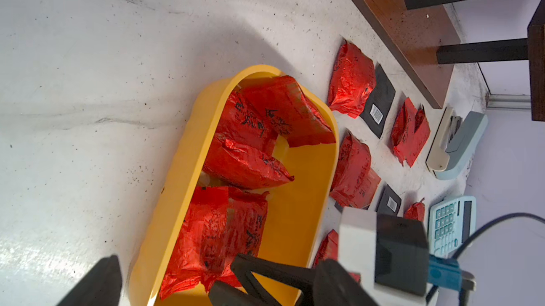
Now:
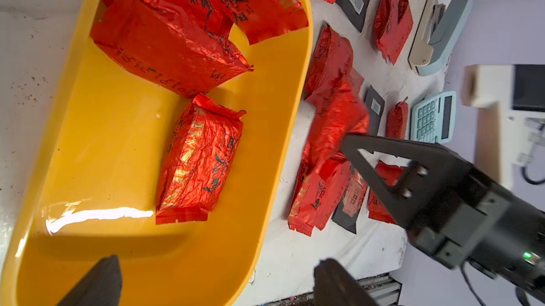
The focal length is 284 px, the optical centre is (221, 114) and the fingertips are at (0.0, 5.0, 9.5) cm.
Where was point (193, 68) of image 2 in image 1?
[251, 180]
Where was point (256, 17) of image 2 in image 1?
[296, 133]
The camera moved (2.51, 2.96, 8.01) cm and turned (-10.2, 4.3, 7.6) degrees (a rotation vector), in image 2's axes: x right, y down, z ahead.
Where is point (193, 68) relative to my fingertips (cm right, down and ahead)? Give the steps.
Same point in image 1: (251, 180)
Lens distortion: small, but non-square pixels can throw off triangulation
Depth: about 18.3 cm
Right of the camera: about -1.8 cm
Down from the camera: about -2.7 cm
From the fingertips = (right, down, depth) - fingertips = (-1.8, -2.7, 18.3) - (0.0, 5.0, 9.5) = (-1.8, -7.7, 8.8) cm
Between the fingers? no
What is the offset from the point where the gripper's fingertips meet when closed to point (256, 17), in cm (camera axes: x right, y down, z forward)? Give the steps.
Same point in image 1: (296, 133)
Lens distortion: small, but non-square pixels can throw off triangulation
Depth: about 22.6 cm
Right of the camera: about 2.8 cm
Down from the camera: about -7.2 cm
From the fingertips = (right, down, depth) - fingertips = (2.8, -7.2, 22.6) - (0.0, 5.0, 9.5) = (2.8, -12.2, 13.1) cm
Between the fingers? no
